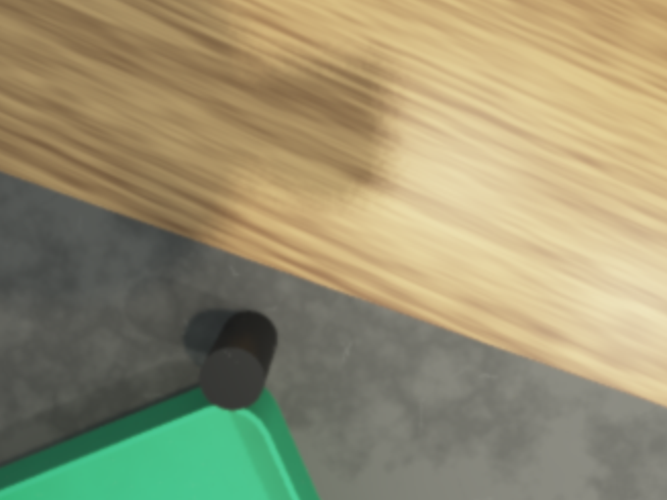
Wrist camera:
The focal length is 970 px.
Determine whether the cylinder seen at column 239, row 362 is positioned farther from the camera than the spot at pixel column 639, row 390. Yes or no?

No

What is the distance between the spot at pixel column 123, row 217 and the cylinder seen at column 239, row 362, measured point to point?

My estimate is 10.9 cm.

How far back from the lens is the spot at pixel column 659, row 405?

49.7 cm.

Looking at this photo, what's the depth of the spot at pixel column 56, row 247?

Its depth is about 49.2 cm.

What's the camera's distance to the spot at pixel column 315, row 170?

Its depth is about 48.1 cm.

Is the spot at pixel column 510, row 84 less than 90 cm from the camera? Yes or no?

Yes

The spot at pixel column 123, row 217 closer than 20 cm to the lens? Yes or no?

No

